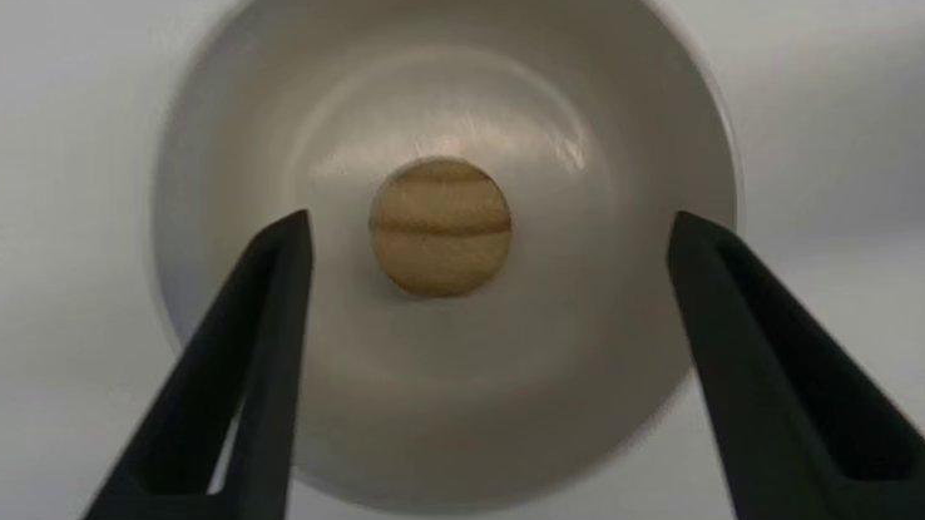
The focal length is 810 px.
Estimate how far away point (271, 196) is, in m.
0.209
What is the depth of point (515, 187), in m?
0.209
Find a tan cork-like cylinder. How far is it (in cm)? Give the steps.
Position in the image: (441, 228)
Opposite edges: (369, 227), (512, 227)
Size in pixels = 512 - 369 = 143 px
Real size ~ 3.6 cm
Distance from the camera = focal length * real size / size in pixels = 810 * 3.6 / 143 = 20.4 cm
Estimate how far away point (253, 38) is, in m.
0.176
